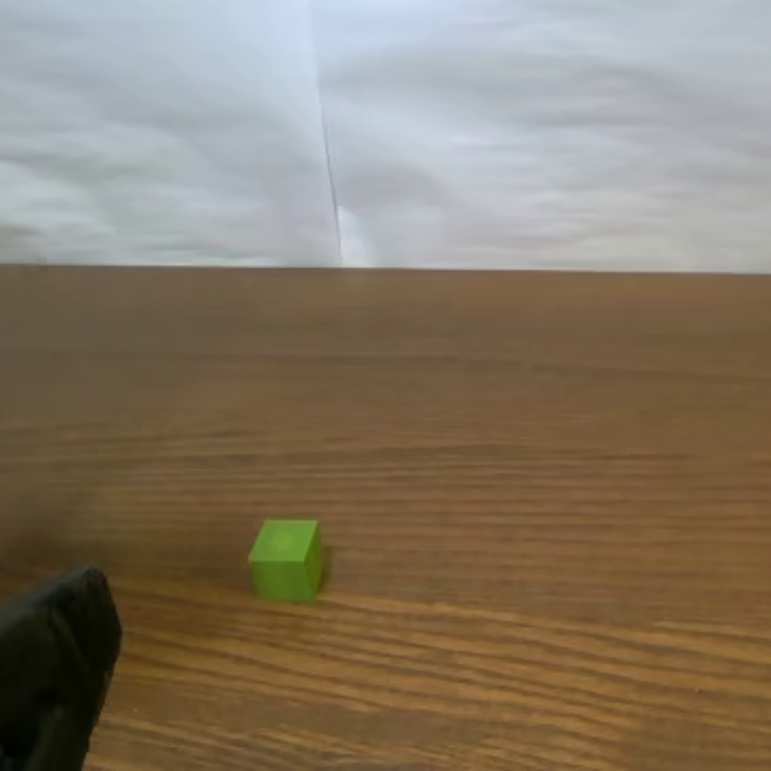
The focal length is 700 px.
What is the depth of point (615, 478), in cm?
39.3
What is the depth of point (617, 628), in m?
0.306
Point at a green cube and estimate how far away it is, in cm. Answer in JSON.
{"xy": [288, 560], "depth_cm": 31.9}
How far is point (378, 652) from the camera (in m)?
0.302
